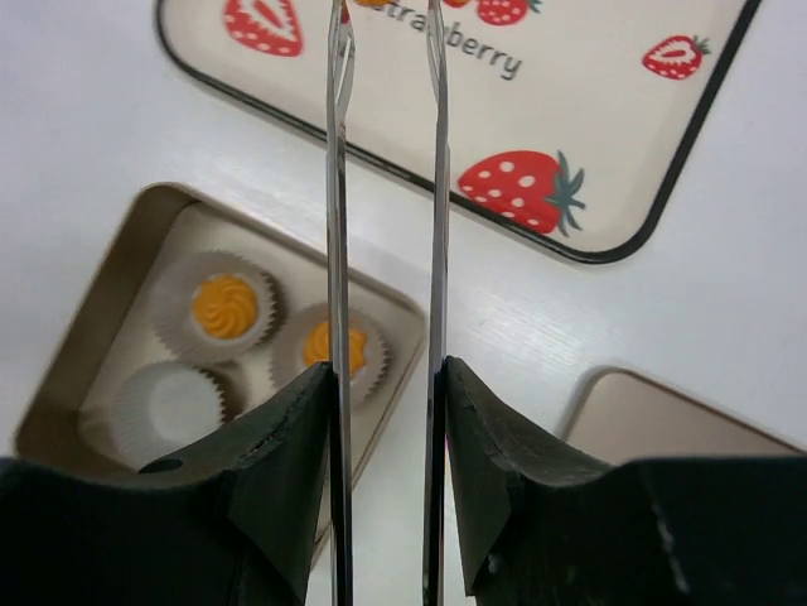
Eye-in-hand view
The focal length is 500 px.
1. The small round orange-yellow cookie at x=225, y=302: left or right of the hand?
left
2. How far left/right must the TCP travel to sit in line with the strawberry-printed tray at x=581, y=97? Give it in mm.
right: 125
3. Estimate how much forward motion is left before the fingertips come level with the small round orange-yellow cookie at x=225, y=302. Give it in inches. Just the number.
5.0
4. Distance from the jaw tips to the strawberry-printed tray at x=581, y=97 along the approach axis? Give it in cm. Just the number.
23.9
